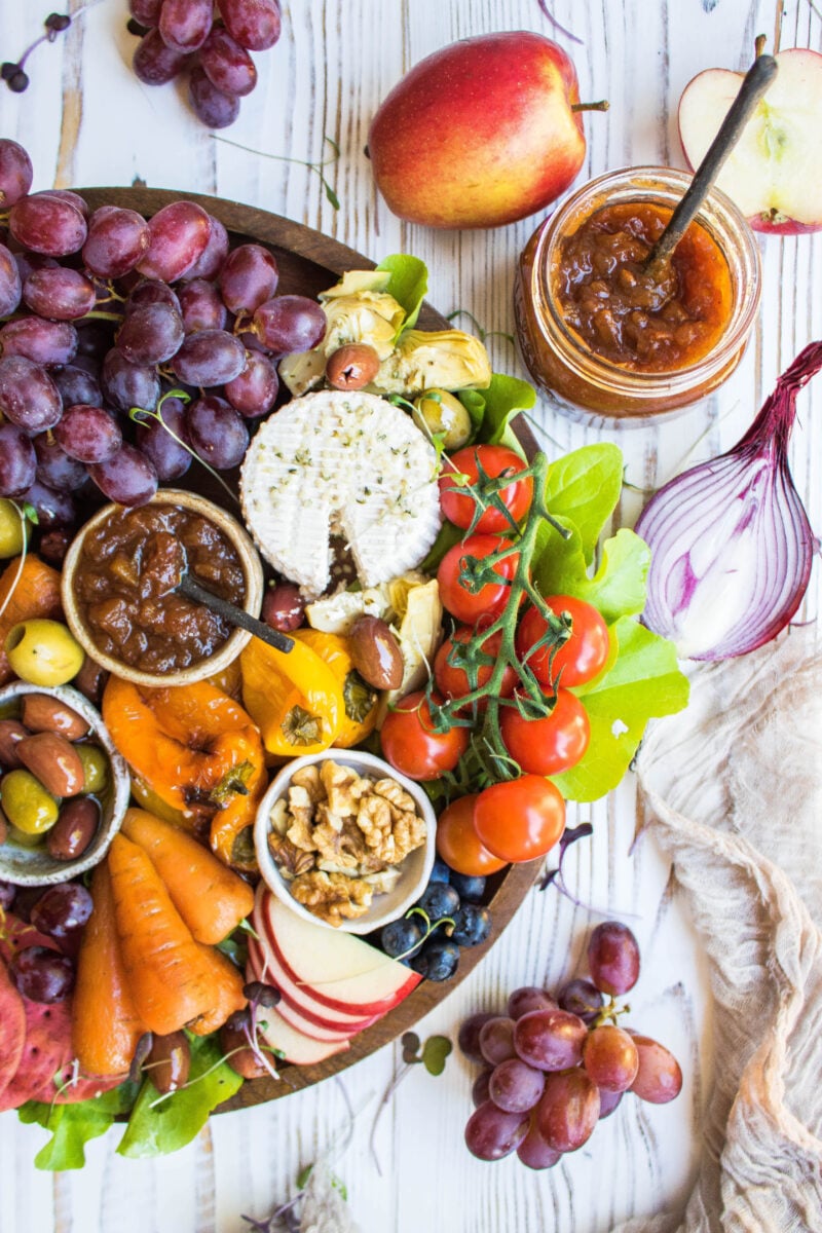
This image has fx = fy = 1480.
Prompt: What depth does the camera see the red apple near (480, 134) at (millimetres)? A rough figure will do. Return JSON.
Response: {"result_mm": 514}

Prompt: Between the wooden serving platter and the metal spoon in jar near (714, 159), what's closest to the camera? Return JSON.
Response: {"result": "metal spoon in jar"}

Prompt: Estimate how far the metal spoon in jar near (714, 159) lies from the glass jar of chutney near (632, 304) in the physical scene. Use millimetres. A rough figure will do. Return JSON.
Response: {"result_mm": 62}

Prompt: Work out how far the glass jar of chutney is from the camera's viewpoint. Use millimetres. A rough figure will do. Return JSON.
Response: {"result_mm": 506}

Prompt: Check: the bunch of red grapes near (563, 1059) nearer than 700 mm to camera? Return JSON.
Response: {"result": true}

Prompt: What's the depth of the point at (811, 1057) in this frame (millimetres)? A rough figure will do. Return JSON.
Response: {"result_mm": 564}

Prompt: Estimate the distance that separates the wooden serving platter near (313, 276) and the bunch of red grapes near (563, 1059). Use millimetres. A rough figure will do. Return JSON.
Response: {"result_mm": 301}

Prompt: Give the depth of the point at (279, 67) relative to the camera. Use millimetres. A rough figure will do. Return JSON.
Response: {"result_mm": 568}

